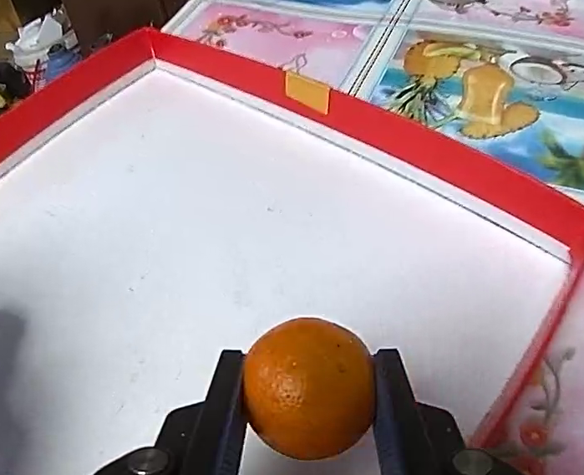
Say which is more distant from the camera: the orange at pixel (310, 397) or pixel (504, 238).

pixel (504, 238)

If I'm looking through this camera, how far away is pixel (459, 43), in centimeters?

Its depth is about 27.6 centimeters.

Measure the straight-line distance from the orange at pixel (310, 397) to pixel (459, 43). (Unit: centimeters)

~24.8 centimeters

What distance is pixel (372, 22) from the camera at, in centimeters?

Maybe 30.7 centimeters.

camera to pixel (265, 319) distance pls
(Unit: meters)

Looks like 0.165 meters.

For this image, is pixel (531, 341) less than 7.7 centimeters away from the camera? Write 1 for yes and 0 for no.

0

